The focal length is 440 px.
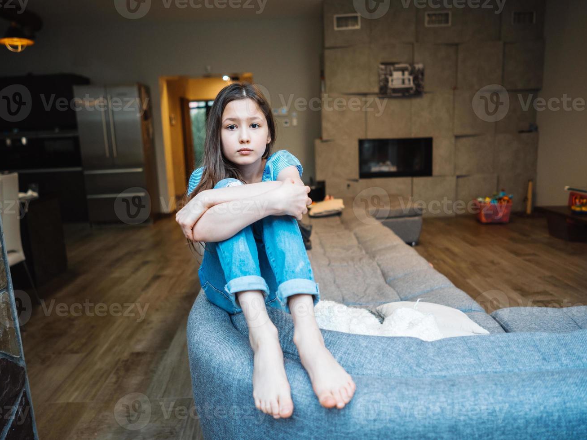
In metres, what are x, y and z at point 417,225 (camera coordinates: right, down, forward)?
(1.15, 0.05, 4.15)

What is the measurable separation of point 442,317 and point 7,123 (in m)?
6.54

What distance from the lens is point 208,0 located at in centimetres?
513

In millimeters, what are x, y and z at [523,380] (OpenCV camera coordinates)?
(406, 284, 794)

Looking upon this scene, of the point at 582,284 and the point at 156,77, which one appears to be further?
the point at 156,77

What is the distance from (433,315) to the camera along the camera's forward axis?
1.41 m

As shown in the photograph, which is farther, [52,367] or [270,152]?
[52,367]

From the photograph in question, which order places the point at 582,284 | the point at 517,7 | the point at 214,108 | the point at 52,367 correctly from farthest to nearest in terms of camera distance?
1. the point at 517,7
2. the point at 582,284
3. the point at 52,367
4. the point at 214,108

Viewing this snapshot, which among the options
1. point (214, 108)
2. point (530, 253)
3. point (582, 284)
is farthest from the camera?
point (530, 253)

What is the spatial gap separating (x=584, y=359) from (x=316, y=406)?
0.52 m

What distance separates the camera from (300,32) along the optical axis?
6.09 m

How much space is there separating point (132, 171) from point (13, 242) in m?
3.14

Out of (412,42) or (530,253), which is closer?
(530,253)

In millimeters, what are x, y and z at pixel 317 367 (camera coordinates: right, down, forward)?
(45, 282, 846)

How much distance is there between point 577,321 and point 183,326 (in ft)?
6.35

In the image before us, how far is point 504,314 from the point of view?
1.62 meters

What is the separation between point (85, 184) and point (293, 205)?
5.43 m

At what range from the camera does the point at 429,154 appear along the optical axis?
223 inches

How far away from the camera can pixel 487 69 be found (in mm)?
5370

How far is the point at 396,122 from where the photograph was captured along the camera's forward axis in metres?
5.51

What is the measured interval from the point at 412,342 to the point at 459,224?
4.54m

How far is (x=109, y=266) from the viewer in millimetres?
3894

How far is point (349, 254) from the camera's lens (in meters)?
2.69
